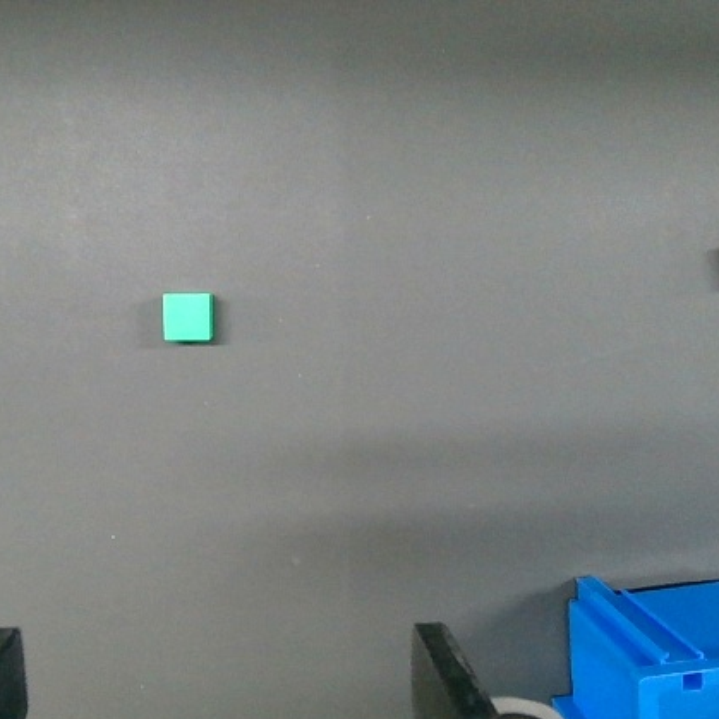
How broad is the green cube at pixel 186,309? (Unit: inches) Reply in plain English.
Around 1.5 inches across.
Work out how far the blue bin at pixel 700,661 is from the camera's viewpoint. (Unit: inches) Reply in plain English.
About 17.9 inches from the camera.
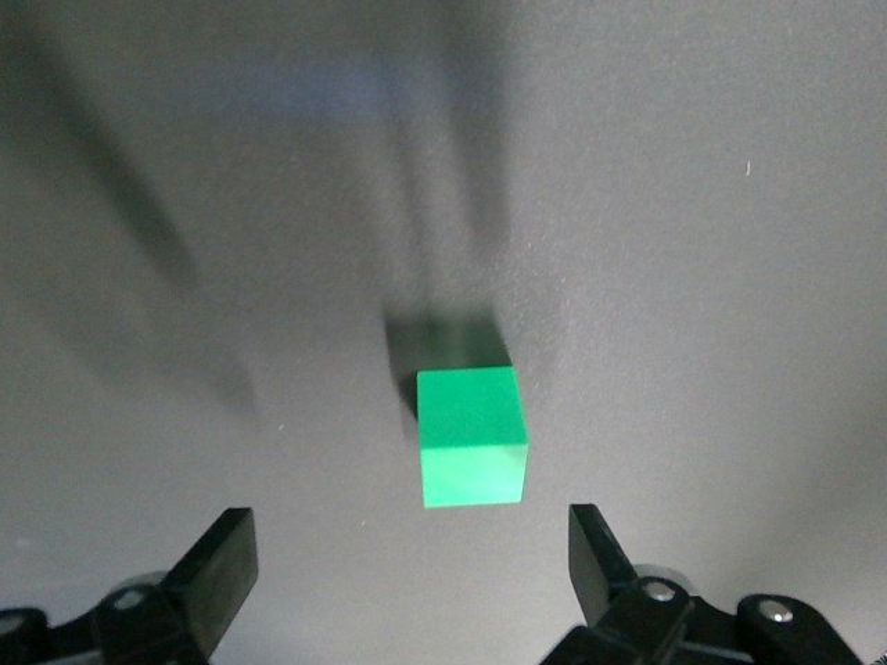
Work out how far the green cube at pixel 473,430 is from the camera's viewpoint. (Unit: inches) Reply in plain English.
About 6.8 inches from the camera.
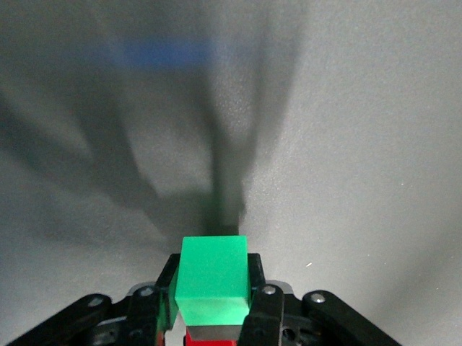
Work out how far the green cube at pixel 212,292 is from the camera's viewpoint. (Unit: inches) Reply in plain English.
About 4.9 inches from the camera.
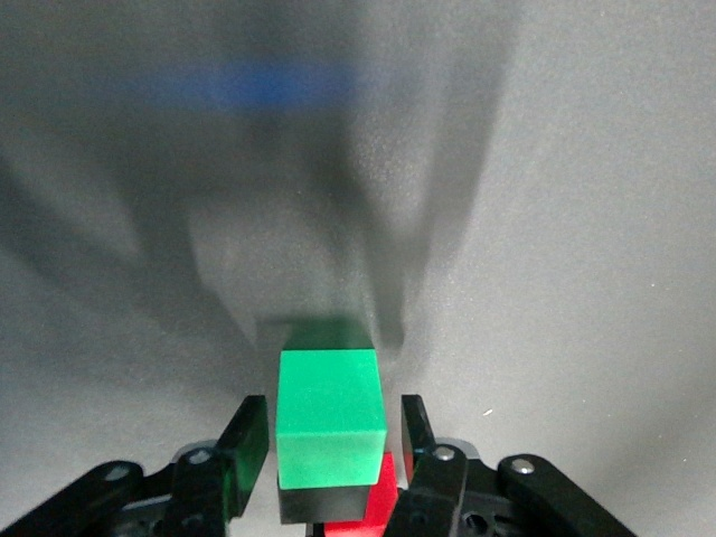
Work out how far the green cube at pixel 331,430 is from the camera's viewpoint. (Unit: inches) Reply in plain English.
About 5.0 inches from the camera.
